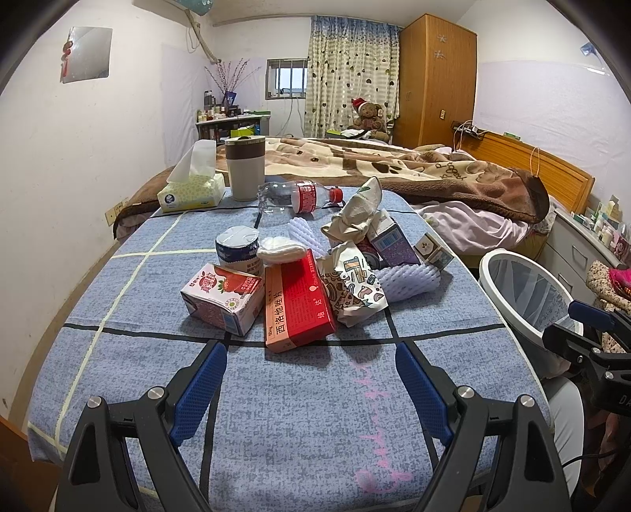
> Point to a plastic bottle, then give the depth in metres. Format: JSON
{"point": [300, 197], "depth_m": 0.393}
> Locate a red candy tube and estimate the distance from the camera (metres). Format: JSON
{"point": null, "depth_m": null}
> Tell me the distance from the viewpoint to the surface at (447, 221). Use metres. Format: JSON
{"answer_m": 0.665}
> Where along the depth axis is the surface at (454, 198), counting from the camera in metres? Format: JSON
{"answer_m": 0.681}
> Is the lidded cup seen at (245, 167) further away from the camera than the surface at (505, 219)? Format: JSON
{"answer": false}
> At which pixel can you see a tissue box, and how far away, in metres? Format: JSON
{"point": [191, 193], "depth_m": 0.424}
